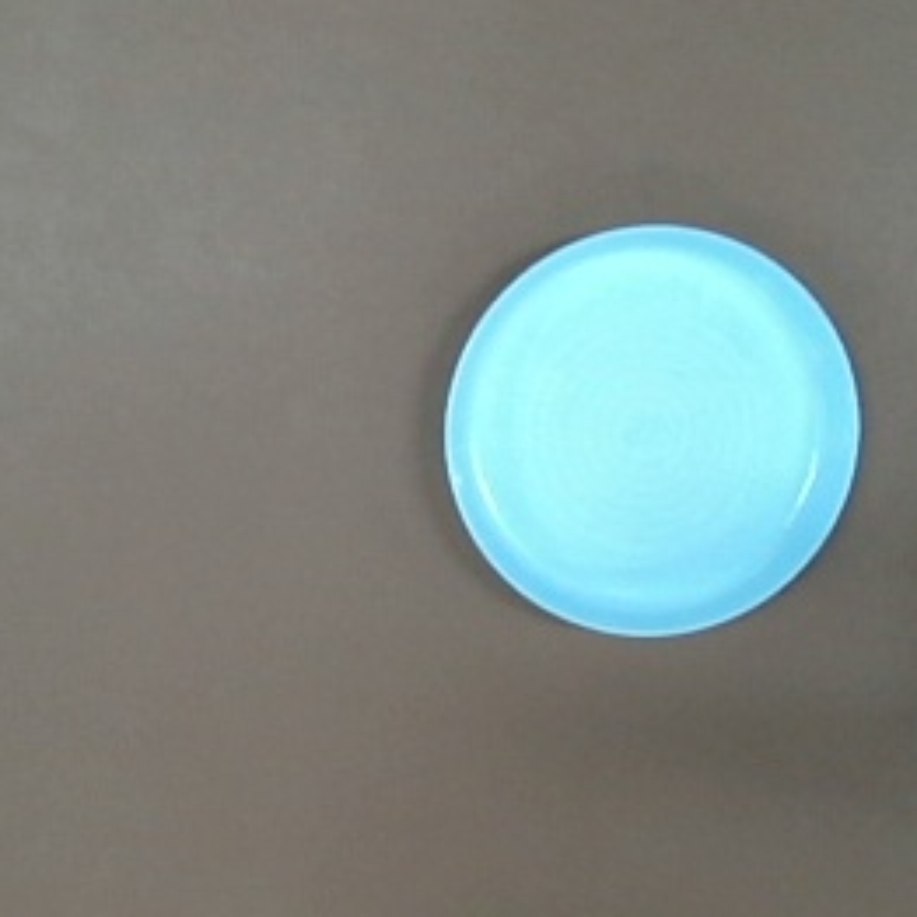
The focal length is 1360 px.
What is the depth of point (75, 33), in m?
0.624
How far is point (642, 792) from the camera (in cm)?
65.8
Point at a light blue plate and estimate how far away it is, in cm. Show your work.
Position in the image: (652, 404)
Edge pixels: (508, 576), (800, 284)
Apparent size = sqrt((800 - 508)**2 + (576 - 284)**2) = 413 px
Physical size ~ 18.6 cm
Depth = focal length * physical size / apparent size = 1360 * 18.6 / 413 = 61.2 cm
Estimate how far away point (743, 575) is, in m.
0.631
